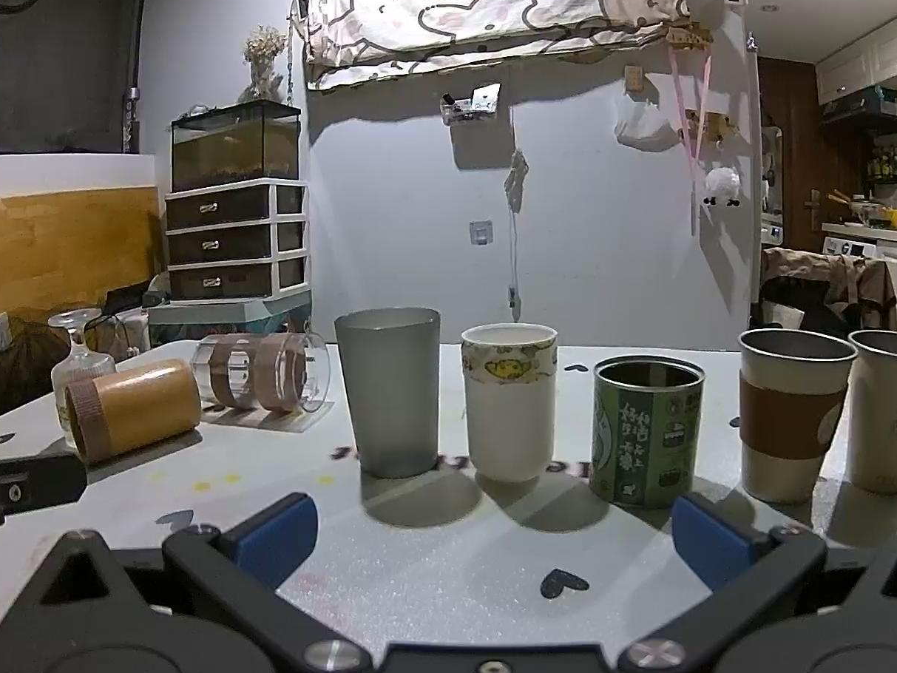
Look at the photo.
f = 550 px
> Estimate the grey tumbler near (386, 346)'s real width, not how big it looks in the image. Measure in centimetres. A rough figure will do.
roughly 6 centimetres
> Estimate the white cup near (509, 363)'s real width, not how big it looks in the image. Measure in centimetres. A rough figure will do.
roughly 6 centimetres
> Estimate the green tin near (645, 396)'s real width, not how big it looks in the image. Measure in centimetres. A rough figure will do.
roughly 7 centimetres
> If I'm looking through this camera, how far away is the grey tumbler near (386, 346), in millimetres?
roughly 354 millimetres
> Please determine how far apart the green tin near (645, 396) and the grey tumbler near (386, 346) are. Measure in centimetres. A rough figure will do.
roughly 17 centimetres
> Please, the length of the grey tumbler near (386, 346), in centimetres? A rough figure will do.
roughly 12 centimetres
